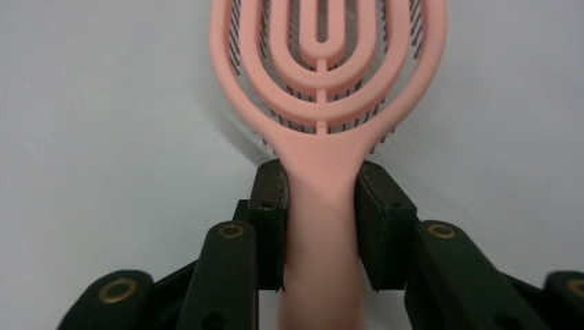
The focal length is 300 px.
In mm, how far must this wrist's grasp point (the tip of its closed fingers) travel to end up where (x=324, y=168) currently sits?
36

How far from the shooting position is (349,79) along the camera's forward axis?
0.258 ft

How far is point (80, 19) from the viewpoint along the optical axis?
0.132 meters

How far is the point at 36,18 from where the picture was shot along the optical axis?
0.133 meters

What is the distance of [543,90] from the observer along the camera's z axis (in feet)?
0.400

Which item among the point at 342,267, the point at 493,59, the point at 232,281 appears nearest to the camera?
the point at 232,281

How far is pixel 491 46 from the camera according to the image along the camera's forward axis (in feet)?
0.421

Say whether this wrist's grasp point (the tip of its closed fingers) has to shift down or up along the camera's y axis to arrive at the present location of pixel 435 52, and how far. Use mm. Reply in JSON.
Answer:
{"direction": "up", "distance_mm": 37}

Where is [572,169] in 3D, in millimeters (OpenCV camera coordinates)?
(106, 2, 112)

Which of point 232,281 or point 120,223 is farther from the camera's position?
point 120,223

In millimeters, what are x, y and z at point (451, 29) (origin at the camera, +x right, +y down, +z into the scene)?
(70, -60, 131)

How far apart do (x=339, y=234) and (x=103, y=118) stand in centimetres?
10.4

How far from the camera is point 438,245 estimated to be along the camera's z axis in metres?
0.060

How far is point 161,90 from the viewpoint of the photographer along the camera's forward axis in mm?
122

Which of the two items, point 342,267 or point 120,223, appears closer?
point 342,267

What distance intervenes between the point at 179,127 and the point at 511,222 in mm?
129

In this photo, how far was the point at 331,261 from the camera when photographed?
0.073 metres

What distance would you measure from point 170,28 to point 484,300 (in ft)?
0.473

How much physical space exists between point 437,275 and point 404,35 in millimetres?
61

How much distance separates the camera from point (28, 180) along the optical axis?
112 mm

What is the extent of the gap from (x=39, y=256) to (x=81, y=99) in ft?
0.201

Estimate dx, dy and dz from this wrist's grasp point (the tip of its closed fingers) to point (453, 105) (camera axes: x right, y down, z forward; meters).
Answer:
(0.057, -0.031, 0.008)

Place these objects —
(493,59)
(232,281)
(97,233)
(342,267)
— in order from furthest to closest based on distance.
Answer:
1. (493,59)
2. (97,233)
3. (342,267)
4. (232,281)

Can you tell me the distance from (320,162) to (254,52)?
35 mm

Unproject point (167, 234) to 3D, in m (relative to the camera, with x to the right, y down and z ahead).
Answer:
(-0.044, 0.025, 0.106)

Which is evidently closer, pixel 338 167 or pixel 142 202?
pixel 338 167

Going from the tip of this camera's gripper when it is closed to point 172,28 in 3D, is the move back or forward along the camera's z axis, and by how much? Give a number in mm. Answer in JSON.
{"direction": "forward", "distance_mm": 19}
